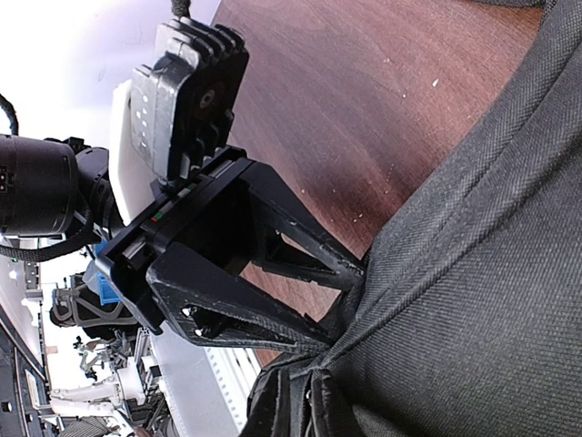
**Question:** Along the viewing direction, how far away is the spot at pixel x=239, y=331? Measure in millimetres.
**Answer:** 141

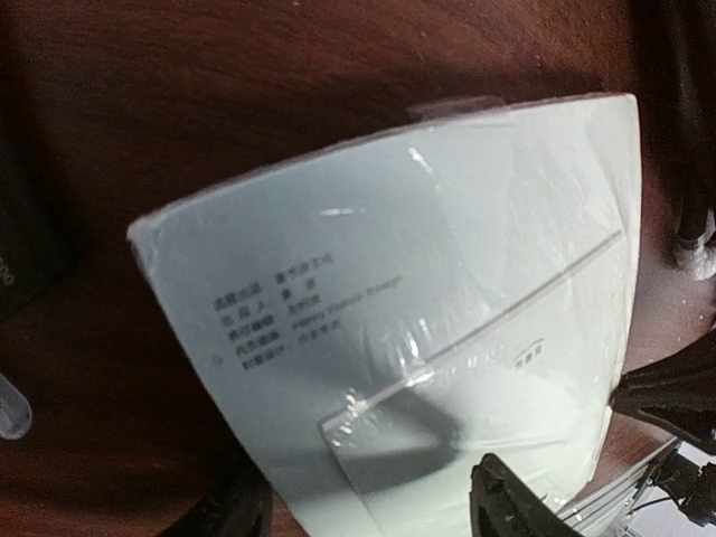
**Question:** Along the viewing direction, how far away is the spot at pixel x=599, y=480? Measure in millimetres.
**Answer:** 256

